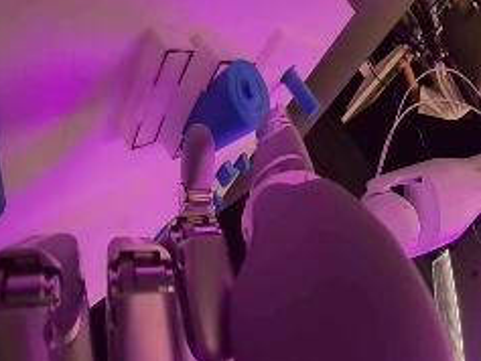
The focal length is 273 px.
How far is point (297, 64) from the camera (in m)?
0.26
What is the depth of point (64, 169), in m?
0.12
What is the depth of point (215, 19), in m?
0.13
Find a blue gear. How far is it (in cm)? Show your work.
Pixel: (236, 100)
Edges: (203, 90), (256, 127)
Apparent span = √((256 - 203)² + (127 - 90)²) = 65 px
Real span ≈ 3.4 cm
Depth = focal length · real span / apparent span = 273 · 3.4 / 65 = 14.3 cm
